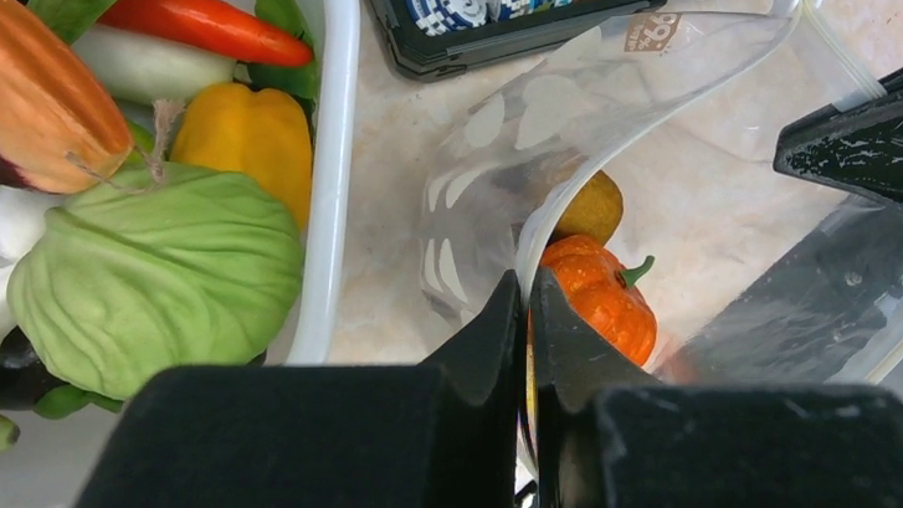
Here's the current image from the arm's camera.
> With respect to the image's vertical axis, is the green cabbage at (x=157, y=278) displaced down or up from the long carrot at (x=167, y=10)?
down
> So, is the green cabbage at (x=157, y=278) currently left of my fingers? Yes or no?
yes
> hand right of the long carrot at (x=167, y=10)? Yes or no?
yes
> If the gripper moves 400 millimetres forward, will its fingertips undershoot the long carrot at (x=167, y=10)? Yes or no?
no
